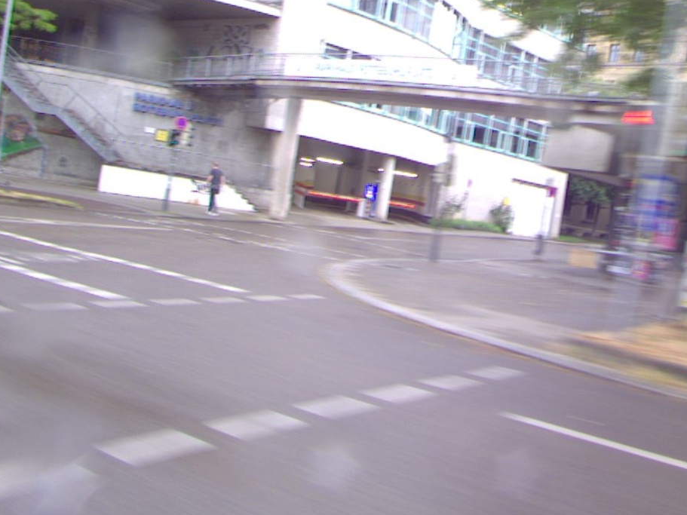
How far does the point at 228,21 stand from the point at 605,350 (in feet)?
106

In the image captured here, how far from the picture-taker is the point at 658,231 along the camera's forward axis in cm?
783

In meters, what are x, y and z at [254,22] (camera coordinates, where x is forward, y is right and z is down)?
(35.17, -3.99, -10.39)

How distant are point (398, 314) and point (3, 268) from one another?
200 inches

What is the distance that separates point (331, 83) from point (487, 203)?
22.8m

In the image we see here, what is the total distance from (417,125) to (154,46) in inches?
567

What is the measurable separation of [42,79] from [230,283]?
26.8 m

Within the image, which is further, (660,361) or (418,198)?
(418,198)

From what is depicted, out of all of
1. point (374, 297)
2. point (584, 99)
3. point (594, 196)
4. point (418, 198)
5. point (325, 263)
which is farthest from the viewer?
point (594, 196)

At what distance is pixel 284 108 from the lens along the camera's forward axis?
34.2 m

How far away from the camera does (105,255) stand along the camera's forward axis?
13.6 m

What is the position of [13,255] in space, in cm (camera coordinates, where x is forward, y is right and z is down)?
(1225, -477, -7)

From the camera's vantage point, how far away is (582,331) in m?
9.90

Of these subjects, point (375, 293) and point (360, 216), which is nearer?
point (375, 293)

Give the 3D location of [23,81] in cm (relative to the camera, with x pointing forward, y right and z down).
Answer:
(3405, -1308, -716)

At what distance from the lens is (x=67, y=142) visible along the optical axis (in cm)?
3472

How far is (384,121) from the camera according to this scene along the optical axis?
37.2 meters

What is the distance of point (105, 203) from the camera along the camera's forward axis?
2634 cm

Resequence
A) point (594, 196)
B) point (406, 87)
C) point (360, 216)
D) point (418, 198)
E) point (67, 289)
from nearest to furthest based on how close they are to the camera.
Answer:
point (67, 289) < point (406, 87) < point (360, 216) < point (418, 198) < point (594, 196)

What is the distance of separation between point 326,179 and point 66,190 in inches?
1074

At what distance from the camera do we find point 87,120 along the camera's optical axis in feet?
113

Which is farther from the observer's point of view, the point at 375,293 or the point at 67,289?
the point at 375,293

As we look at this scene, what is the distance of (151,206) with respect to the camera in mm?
28208
